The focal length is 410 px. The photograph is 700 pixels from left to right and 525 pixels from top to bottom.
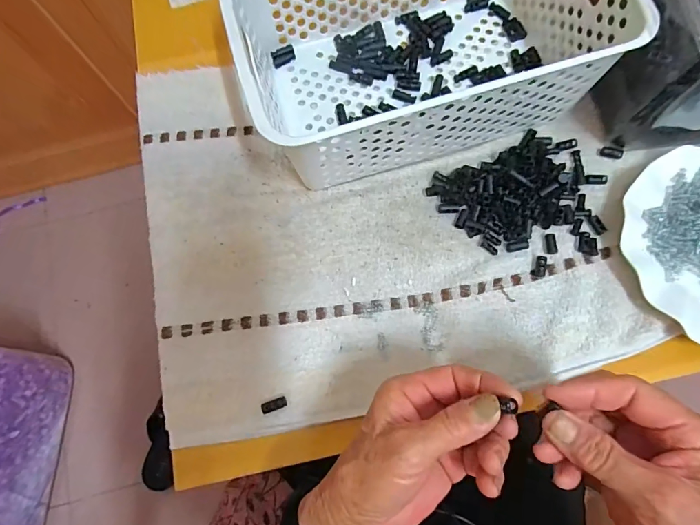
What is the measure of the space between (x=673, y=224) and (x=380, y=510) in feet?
1.145

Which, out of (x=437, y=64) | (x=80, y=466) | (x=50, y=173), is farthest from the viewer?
(x=50, y=173)

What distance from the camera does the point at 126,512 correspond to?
77.7 cm

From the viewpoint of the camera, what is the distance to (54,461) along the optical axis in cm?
77.3

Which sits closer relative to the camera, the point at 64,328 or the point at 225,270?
the point at 225,270

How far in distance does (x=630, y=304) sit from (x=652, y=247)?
55 mm

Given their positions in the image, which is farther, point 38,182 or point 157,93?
point 38,182

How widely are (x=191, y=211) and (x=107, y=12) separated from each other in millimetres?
424

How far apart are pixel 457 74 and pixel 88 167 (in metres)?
0.983

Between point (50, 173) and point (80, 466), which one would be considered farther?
point (50, 173)

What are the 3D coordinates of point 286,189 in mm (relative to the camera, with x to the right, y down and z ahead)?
(-62, -72, 402)

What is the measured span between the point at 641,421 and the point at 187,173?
0.412 metres

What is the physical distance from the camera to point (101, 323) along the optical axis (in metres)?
0.869

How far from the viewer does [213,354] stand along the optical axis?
36.6 centimetres

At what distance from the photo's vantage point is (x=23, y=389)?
72.9 centimetres

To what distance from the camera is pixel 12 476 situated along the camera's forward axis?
67.8cm

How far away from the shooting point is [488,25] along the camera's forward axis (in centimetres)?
43.8

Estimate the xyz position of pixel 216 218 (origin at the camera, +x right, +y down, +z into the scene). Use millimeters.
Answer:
(-128, -43, 393)

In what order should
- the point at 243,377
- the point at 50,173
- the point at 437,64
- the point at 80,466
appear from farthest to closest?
the point at 50,173 → the point at 80,466 → the point at 437,64 → the point at 243,377

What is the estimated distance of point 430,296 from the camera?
1.212 feet

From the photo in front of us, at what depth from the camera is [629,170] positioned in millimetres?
389

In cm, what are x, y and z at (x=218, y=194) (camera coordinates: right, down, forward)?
(-12.9, -6.6, 40.0)

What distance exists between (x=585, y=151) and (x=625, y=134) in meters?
0.035
